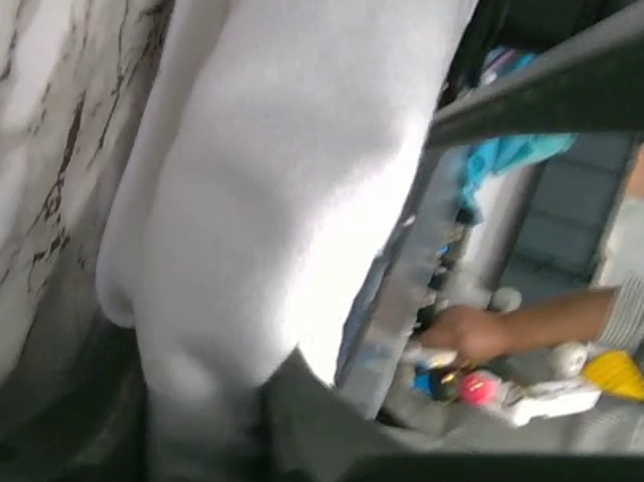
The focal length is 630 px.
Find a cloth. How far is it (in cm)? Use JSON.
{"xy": [320, 16], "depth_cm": 9.5}
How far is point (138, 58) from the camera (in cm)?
11.0
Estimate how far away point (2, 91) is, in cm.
8.6
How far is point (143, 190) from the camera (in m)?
0.116
